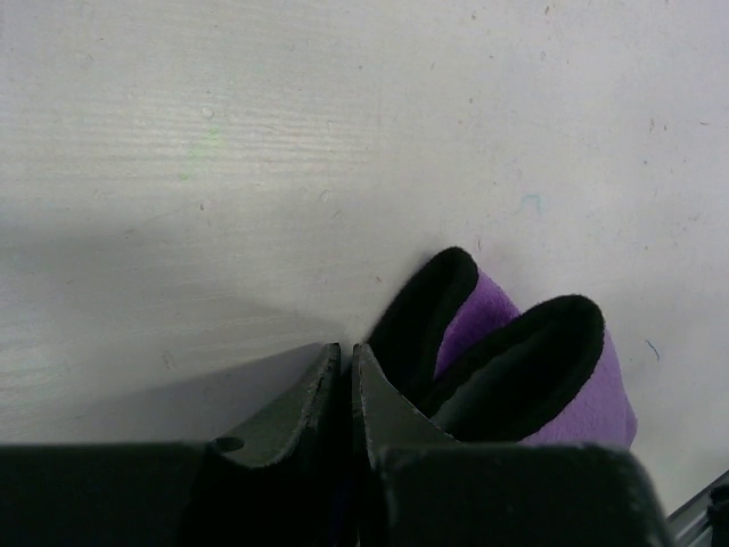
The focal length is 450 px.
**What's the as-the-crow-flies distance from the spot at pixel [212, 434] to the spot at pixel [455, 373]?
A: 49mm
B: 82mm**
B

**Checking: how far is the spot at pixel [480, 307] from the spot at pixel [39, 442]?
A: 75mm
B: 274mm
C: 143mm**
C

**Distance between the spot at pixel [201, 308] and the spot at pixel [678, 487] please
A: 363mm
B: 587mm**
A

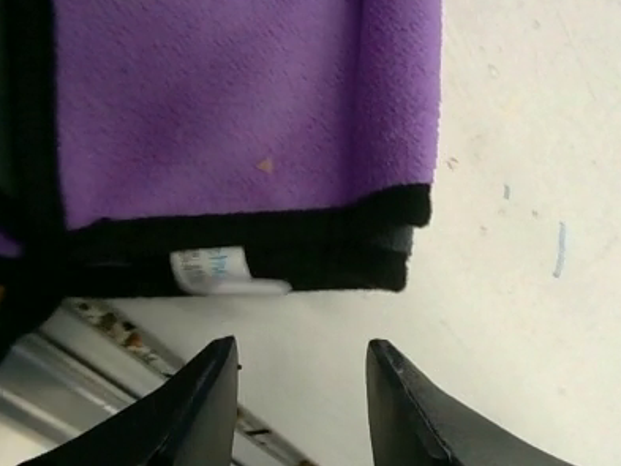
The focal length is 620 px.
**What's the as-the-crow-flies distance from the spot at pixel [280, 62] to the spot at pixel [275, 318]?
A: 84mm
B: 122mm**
A

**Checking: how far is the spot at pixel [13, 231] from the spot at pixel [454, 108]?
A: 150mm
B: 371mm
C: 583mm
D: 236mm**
A

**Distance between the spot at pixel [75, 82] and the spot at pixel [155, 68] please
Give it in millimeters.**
20mm

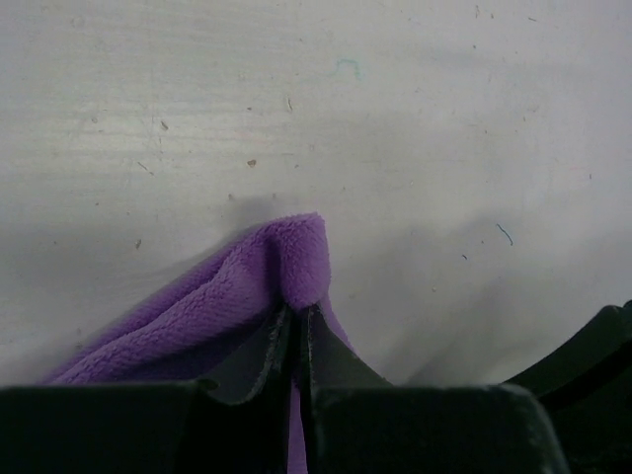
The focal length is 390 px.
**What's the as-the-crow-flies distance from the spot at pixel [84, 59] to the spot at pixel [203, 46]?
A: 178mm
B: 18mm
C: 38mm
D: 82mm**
C

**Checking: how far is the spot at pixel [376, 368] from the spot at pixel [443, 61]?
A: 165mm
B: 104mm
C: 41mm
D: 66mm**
A

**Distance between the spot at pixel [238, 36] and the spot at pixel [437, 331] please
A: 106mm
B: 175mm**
B

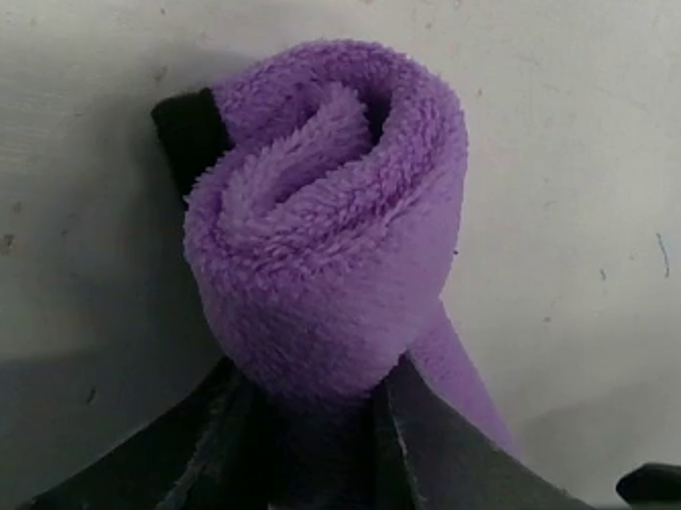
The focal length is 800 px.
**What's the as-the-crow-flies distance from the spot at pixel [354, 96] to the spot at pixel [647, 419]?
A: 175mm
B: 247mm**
B

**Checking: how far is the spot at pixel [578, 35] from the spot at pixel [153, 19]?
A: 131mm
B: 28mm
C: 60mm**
A

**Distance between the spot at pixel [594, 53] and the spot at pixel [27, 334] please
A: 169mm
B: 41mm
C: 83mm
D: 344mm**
A

